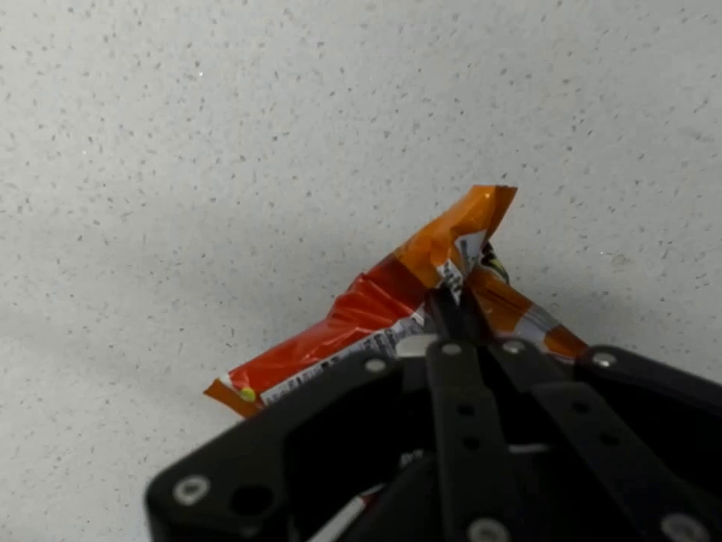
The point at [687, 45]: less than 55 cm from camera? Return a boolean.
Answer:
true
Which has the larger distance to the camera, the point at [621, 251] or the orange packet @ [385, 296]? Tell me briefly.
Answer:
Probably the point at [621, 251].
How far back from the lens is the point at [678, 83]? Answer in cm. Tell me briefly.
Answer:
The camera is 27.1 cm from the point at [678, 83].
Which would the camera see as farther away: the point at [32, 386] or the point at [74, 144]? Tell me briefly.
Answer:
The point at [32, 386] is farther.
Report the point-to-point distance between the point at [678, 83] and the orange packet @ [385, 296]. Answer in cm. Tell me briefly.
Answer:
I get 20.5 cm.
